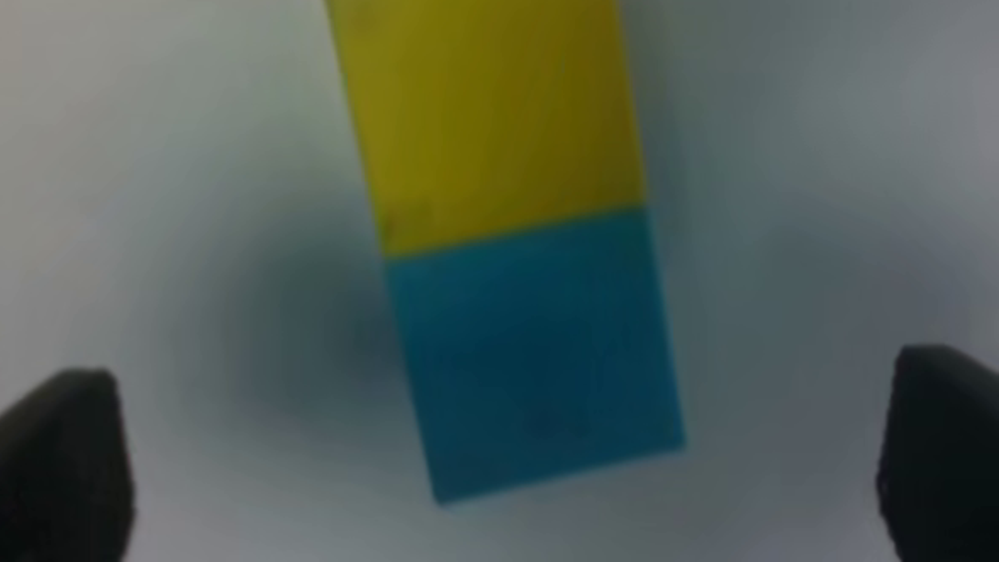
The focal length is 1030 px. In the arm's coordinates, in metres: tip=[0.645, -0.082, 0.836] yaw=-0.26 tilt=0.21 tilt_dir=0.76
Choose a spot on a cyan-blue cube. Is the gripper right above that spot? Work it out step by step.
Cyan-blue cube: at (533, 348)
Where the gripper would land: (441, 302)
Gap right in the picture ≈ 0.015 m
Gap up in the picture ≈ -0.009 m
Picture right, in the arm's axes = (cos(yaw), sin(yaw)) = (cos(-0.26), sin(-0.26)) = (0.966, -0.257)
Picture up, in the arm's axes = (-sin(yaw), cos(yaw)) = (0.257, 0.966)
Move = gap right × picture right + gap up × picture up = 0.015 × (0.966, -0.257) + (-0.009) × (0.257, 0.966) = (0.012, -0.013) m
Target = tip + move = (0.645, -0.082) + (0.012, -0.013) = (0.657, -0.095) m
Length of the move = √(0.012² + (-0.013)²) = 0.018 m
Lined up (within 0.02 m)? 0.018 < 0.02, so yes
